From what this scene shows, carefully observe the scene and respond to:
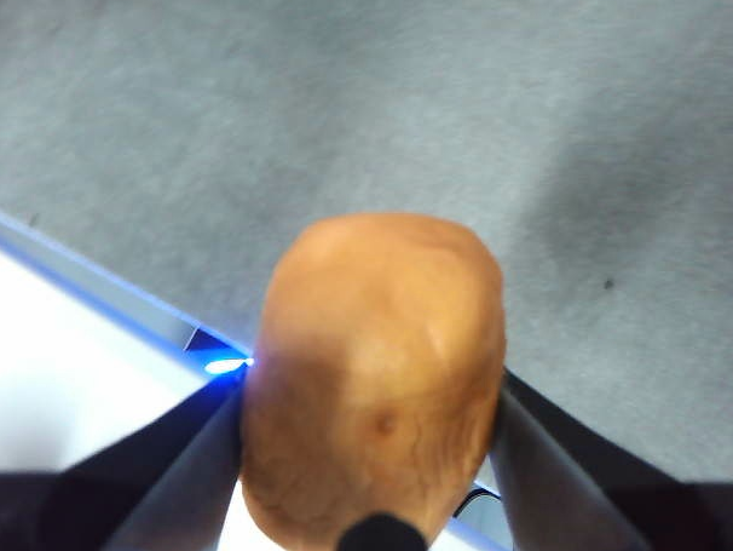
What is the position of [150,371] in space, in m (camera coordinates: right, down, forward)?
(-0.134, 0.059, 0.342)

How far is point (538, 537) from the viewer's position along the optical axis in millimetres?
99

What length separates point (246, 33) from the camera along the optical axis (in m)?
0.33

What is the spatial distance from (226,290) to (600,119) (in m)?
0.23

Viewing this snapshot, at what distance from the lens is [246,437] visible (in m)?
0.11

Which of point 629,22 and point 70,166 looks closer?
point 629,22

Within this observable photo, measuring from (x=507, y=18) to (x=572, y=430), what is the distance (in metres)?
0.27

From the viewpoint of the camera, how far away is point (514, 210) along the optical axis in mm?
301

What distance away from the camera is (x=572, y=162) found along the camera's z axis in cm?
29.5

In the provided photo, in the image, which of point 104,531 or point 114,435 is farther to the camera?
point 114,435

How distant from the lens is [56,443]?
1.146 ft

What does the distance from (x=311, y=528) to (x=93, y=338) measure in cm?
29.5

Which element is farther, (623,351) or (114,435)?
(114,435)

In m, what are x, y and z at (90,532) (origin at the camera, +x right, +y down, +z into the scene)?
(-0.032, 0.030, 0.065)

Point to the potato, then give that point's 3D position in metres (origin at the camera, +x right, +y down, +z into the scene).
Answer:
(376, 382), at (0.002, 0.018, 0.094)

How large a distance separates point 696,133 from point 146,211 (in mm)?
315

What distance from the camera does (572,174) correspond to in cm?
29.5

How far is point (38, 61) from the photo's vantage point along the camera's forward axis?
354 millimetres
